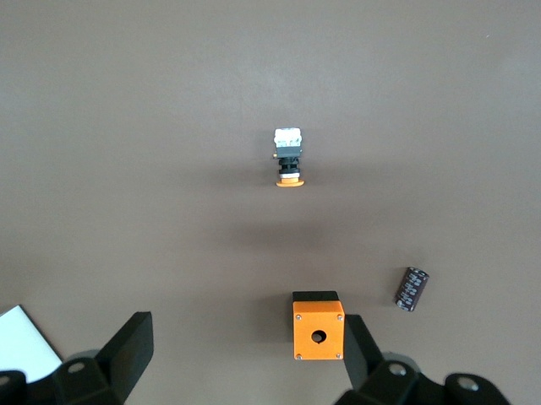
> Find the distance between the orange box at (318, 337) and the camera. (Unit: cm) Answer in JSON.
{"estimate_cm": 47.9}
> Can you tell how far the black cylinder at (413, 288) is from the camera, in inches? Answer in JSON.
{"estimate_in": 19.4}
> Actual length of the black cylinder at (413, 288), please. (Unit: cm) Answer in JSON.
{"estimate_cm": 6.6}
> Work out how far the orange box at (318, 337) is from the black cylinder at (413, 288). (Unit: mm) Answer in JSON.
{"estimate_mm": 162}
